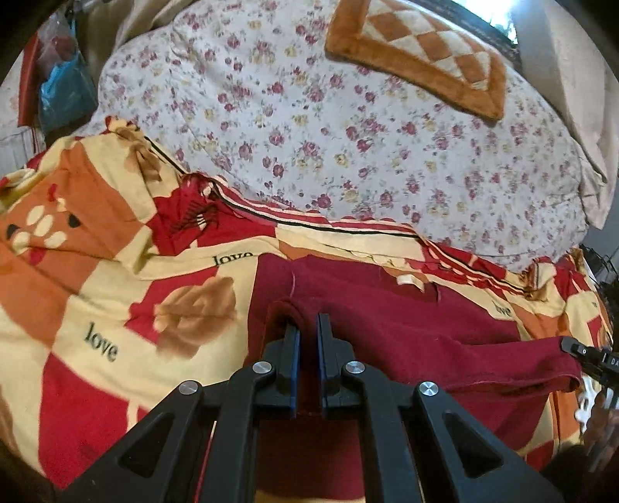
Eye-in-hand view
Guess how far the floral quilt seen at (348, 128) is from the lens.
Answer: Roughly 14.4 inches
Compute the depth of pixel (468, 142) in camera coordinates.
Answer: Roughly 14.1 inches
